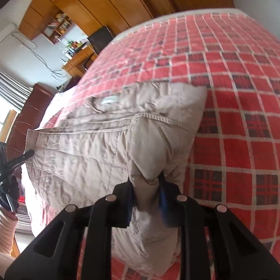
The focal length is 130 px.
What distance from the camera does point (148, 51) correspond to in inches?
16.25

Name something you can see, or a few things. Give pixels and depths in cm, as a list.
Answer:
- wooden desk (79, 58): 215.1 cm

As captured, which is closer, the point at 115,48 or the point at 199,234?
the point at 199,234

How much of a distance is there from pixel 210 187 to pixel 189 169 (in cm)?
4.1

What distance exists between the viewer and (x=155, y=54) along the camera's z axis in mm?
375

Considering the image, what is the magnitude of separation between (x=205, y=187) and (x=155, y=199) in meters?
0.09

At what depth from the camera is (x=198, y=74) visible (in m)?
0.24

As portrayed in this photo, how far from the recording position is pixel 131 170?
111 mm

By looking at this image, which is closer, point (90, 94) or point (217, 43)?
point (217, 43)

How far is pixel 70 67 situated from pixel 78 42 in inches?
30.17

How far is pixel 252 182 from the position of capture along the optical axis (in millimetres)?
117

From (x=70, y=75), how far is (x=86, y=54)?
2.611 ft

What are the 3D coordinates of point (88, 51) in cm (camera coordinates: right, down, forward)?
(-102.0, -172.5, 198.2)

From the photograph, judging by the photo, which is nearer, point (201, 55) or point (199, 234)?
point (199, 234)

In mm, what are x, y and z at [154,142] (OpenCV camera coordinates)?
(13, 2, 121)

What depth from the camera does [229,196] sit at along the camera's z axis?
129 millimetres

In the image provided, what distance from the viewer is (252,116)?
0.15m

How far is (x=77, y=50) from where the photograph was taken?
7.376 ft
